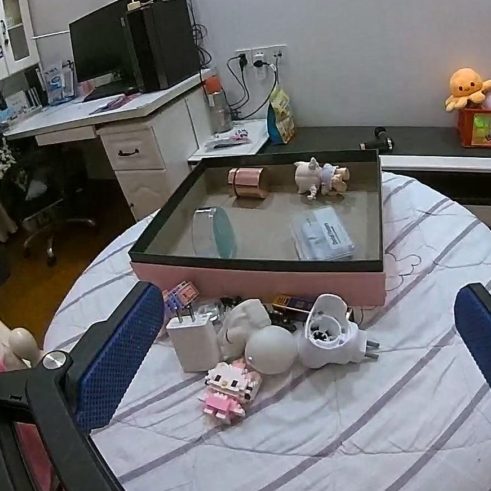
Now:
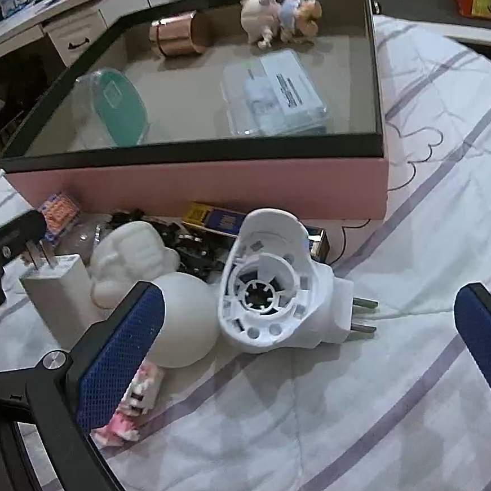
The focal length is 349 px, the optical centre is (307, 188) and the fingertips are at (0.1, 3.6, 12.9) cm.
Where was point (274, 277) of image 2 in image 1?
[328, 329]
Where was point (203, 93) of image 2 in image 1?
[273, 228]
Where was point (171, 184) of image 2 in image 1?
[263, 282]
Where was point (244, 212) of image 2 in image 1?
[310, 298]
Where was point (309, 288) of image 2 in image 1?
[345, 332]
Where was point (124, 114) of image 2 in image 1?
[225, 237]
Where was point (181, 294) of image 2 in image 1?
[277, 336]
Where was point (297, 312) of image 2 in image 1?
[340, 342]
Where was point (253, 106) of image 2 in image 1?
[309, 241]
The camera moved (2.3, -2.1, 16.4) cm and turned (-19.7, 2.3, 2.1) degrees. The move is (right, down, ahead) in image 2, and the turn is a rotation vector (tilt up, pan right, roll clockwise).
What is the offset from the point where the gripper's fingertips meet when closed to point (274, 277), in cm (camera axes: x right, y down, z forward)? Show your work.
In image 1: (328, 329)
Lens distortion: too large to triangulate
Depth ≈ 14.0 cm
Right of the camera = (x - centre x) * depth / focal length = (274 - 307) * 14.0 / 349 = -1.3 cm
Down from the camera = (y - centre y) * depth / focal length = (277 - 188) * 14.0 / 349 = 3.6 cm
Offset = (right, down, depth) - fingertips = (-1.3, 3.6, 14.0) - (0.1, 3.6, 12.9) = (-1.4, 0.0, 1.1) cm
Between the fingers? maybe
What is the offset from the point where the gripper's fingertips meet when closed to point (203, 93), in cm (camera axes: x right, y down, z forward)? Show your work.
In image 1: (273, 228)
Lens distortion: too large to triangulate
Depth ≈ 28.5 cm
Right of the camera ≈ -9.0 cm
Down from the camera ≈ -8.2 cm
Offset = (right, down, depth) - fingertips = (-9.0, -8.2, 28.5) - (0.1, 3.6, 12.9) = (-9.1, -11.8, 15.6) cm
Between the fingers? no
